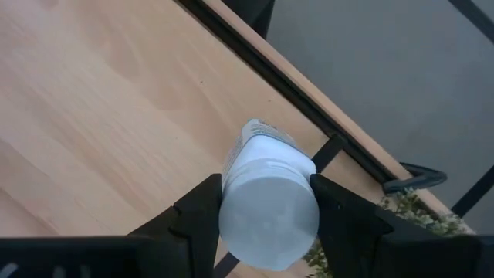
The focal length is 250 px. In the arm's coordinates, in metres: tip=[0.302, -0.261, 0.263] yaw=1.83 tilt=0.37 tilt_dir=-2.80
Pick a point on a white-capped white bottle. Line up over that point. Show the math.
White-capped white bottle: pixel (268, 202)
Spot straight below the gripper: (269, 182)
Error right in the image ≈ -0.002 m
Error up in the image ≈ -0.003 m
Image right, in the arm's axes = (cos(yaw), sin(yaw)) = (cos(1.83), sin(1.83)) = (-0.256, 0.967)
Image up, in the arm's axes = (-sin(yaw), cos(yaw)) = (-0.967, -0.256)
Move = error right · image right + error up · image up = -0.002 · (-0.256, 0.967) + (-0.003) · (-0.967, -0.256) = (0.003, -0.001) m
Target = tip + move = (0.302, -0.261) + (0.003, -0.001) = (0.305, -0.262) m
Length of the move = √(0.003² + (-0.001)²) = 0.003 m
Lined up before the move (within 0.02 m)? 0.003 < 0.02, so yes
